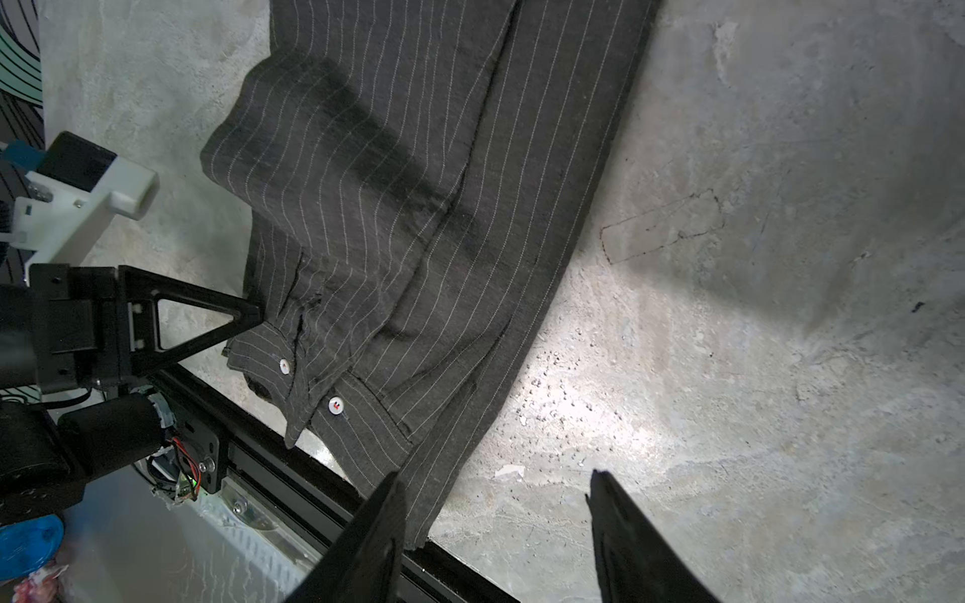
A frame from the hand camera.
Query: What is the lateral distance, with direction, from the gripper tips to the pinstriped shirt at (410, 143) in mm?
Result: left 47 mm
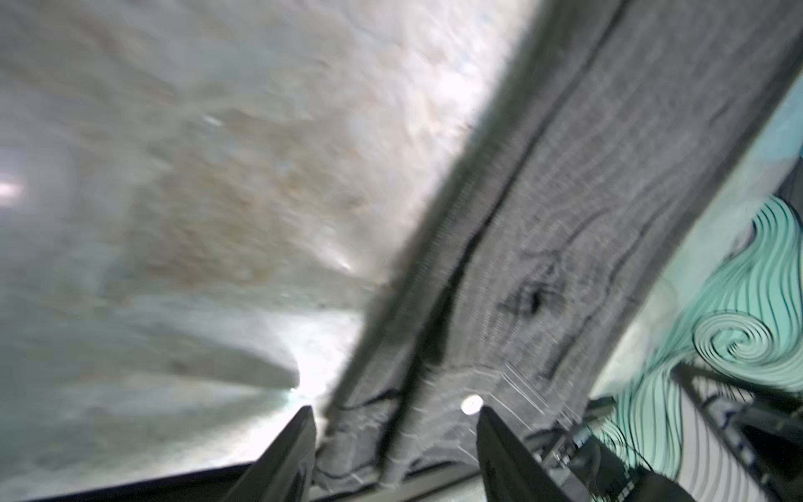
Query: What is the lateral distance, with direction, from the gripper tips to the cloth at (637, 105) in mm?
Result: right 91 mm
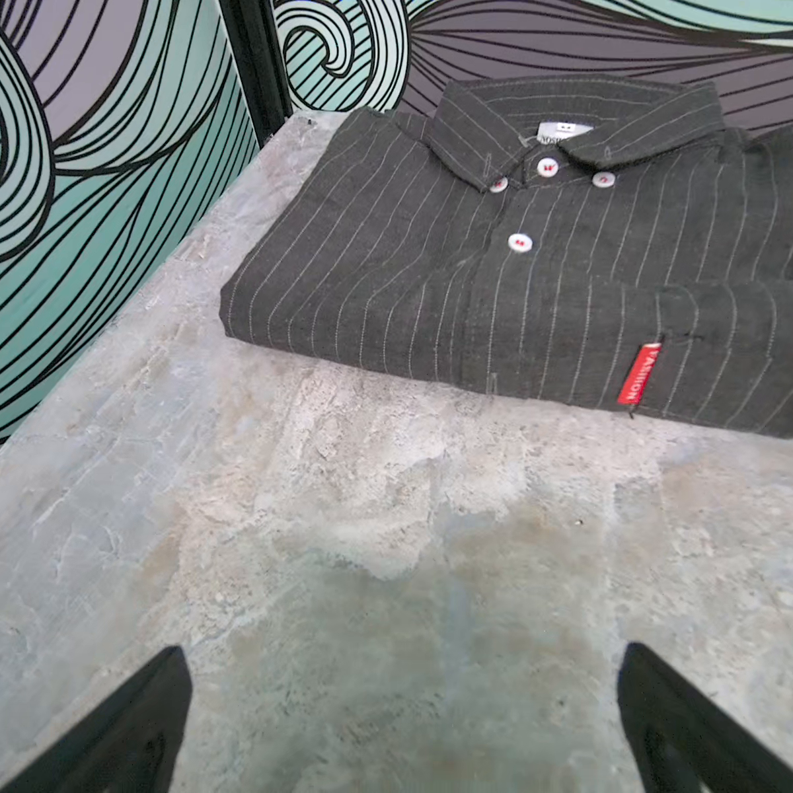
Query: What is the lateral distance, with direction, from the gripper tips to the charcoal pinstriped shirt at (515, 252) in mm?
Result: right 58 mm
